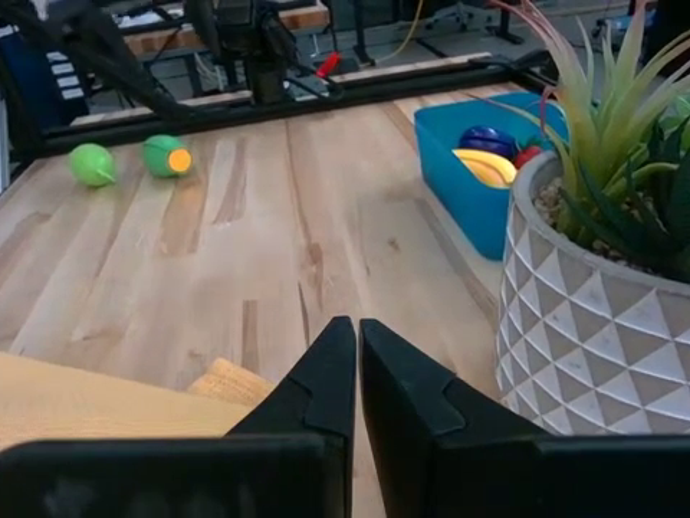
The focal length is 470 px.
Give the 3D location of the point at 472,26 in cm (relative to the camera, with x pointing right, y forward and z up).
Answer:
(125.3, 465.6, 229.5)

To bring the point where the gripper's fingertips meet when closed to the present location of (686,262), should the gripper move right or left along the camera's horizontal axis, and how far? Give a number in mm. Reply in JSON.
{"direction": "right", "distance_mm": 100}

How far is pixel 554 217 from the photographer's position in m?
0.203

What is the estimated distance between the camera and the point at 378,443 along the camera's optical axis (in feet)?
0.284

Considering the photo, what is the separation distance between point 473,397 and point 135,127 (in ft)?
2.408

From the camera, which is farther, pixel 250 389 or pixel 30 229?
pixel 30 229

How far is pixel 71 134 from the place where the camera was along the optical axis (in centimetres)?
69.8

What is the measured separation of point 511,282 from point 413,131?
0.434 meters

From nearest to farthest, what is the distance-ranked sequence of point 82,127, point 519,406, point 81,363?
point 519,406
point 81,363
point 82,127

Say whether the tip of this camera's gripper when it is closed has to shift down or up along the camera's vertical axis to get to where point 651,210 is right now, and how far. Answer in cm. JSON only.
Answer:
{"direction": "up", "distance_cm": 3.4}

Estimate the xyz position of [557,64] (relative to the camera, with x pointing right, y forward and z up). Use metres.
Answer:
(0.079, 0.176, 0.072)

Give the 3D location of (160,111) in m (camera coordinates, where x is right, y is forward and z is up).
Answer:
(-0.280, 0.694, 0.223)

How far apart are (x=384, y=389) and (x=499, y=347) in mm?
187

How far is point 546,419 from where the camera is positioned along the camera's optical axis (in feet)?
0.701

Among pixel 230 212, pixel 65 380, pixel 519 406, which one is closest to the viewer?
pixel 519 406

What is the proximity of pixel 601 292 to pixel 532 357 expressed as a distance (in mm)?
55

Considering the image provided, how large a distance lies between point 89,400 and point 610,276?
0.800ft

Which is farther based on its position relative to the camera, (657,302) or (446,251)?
(446,251)

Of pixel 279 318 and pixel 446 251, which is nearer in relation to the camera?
pixel 279 318

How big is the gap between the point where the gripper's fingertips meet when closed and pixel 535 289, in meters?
0.111

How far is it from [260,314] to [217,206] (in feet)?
0.625

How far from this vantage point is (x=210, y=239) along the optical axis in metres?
0.439

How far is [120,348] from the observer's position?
32.6 centimetres

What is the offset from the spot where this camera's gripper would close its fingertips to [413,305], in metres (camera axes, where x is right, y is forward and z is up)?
(0.043, 0.228, -0.015)

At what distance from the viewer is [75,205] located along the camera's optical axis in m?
0.529

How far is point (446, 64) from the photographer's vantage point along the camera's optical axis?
793mm

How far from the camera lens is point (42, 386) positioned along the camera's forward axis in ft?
0.815
